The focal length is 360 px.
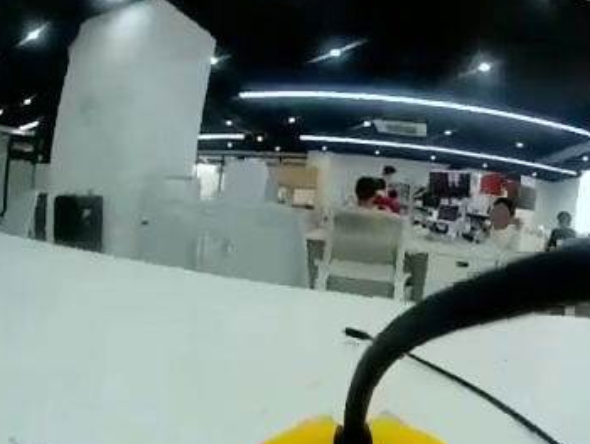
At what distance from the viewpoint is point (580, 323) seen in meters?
0.527

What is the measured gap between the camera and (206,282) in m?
0.705

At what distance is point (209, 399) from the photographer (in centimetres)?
28.1

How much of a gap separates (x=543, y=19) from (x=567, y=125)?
2521 millimetres

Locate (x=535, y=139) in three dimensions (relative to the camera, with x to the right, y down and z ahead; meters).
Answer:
(3.844, -1.445, 4.744)

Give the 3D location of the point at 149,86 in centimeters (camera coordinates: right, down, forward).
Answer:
(-120.2, -108.6, 256.5)

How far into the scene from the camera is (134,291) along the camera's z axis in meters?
0.583

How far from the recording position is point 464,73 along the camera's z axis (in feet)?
12.740

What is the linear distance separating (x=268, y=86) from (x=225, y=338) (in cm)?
538.7

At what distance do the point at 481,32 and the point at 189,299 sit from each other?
3.736 metres

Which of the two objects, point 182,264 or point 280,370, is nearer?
point 280,370

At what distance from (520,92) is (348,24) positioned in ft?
8.288

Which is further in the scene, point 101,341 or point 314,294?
point 314,294

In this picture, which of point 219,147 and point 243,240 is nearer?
point 243,240

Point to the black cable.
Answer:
[565, 276]

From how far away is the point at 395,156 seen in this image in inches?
211.75

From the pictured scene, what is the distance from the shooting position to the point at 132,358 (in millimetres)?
335

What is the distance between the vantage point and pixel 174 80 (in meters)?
2.838
